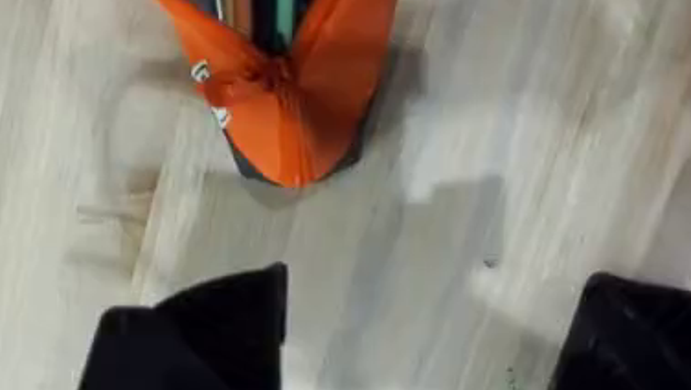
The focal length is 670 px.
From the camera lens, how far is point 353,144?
0.420 meters

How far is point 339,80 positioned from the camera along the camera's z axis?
1.202ft

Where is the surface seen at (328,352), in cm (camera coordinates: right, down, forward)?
(-1.2, 10.5, 44.1)

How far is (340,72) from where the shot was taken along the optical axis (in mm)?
365

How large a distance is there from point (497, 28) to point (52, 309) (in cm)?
33.6

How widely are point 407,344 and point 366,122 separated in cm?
14.9

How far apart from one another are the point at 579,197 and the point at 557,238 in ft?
0.096

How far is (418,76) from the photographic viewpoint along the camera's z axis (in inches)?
16.95

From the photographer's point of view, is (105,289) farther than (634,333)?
Yes

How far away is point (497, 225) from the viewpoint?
17.47 inches

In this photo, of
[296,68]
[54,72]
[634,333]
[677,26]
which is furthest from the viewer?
[677,26]

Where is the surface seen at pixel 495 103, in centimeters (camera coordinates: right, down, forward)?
(9.4, -5.7, 43.6)

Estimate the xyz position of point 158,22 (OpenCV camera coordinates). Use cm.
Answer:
(-11.6, -10.6, 41.2)

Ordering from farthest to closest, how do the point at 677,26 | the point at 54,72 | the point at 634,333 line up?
the point at 677,26, the point at 54,72, the point at 634,333

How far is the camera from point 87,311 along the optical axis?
42.4cm

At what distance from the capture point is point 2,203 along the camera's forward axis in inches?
16.23

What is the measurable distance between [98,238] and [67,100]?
89 millimetres

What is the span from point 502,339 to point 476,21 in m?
0.206

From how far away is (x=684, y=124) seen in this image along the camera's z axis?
0.448 metres

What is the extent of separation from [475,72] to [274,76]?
151 mm

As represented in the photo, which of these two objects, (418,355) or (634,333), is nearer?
(634,333)

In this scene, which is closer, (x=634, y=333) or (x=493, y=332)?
(x=634, y=333)

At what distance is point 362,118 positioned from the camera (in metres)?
0.419
